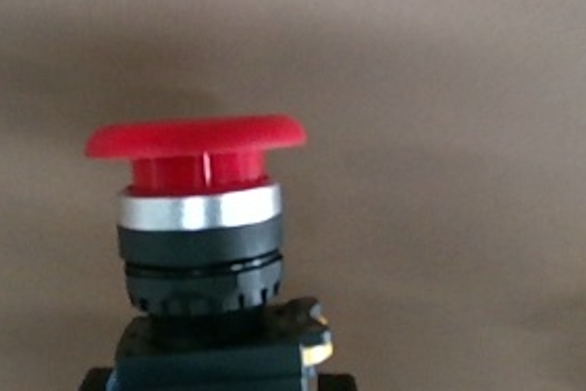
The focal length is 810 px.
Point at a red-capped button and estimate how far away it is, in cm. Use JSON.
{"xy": [194, 154], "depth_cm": 13.9}
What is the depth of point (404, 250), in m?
0.216
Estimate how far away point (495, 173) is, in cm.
21.4
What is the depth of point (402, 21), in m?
0.203
